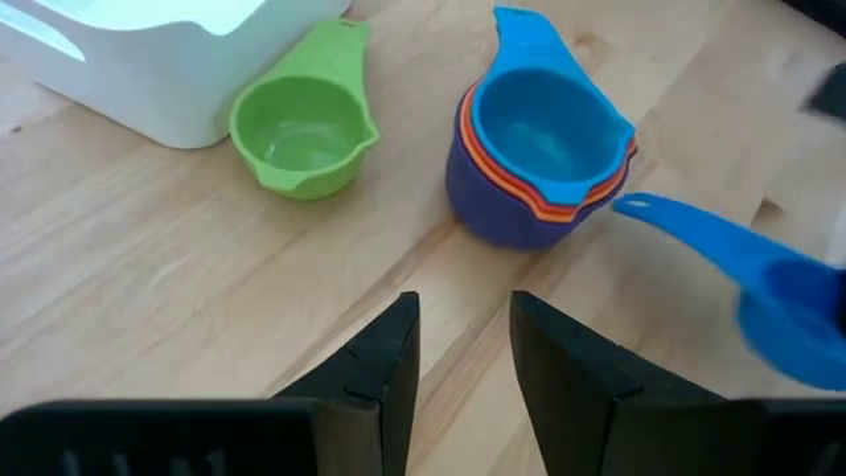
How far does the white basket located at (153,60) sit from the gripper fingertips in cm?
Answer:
17.2
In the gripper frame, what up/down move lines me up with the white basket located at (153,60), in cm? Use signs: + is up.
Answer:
6.7
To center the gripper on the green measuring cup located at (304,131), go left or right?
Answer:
left
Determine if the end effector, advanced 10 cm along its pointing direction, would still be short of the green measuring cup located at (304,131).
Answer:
yes
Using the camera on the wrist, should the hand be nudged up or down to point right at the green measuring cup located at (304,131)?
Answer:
up
